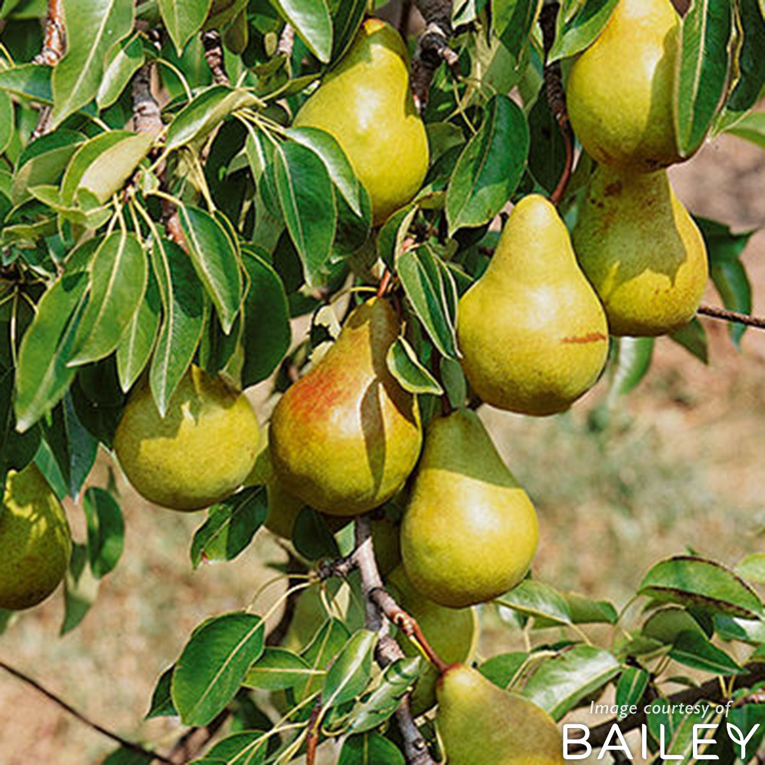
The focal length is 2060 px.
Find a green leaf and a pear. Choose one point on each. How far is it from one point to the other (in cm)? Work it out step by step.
Green leaf: pixel (175, 320), depth ≈ 84.3 cm
Pear: pixel (532, 318), depth ≈ 89.2 cm
Gap across the image ≈ 15.0 cm
Depth gap = 89.2 − 84.3 = 4.9 cm
Distance = √(gap across the image² + depth gap²) = √(15.0² + 4.9²) = 15.8 cm
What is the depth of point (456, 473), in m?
0.945
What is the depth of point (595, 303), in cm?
90.5
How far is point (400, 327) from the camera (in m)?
0.948
